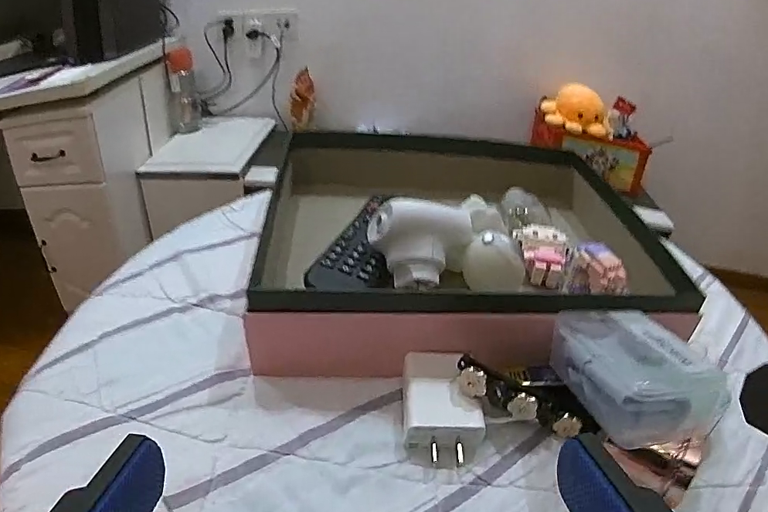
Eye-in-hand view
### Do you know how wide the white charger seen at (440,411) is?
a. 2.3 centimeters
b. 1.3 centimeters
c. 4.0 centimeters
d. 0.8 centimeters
c.

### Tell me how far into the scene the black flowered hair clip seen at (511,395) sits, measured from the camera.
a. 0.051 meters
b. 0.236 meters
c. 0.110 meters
b.

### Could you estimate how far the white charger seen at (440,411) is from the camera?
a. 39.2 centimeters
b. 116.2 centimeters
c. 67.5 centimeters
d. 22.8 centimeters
d.

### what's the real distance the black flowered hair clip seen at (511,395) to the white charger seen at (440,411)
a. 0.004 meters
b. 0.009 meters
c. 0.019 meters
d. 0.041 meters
d.

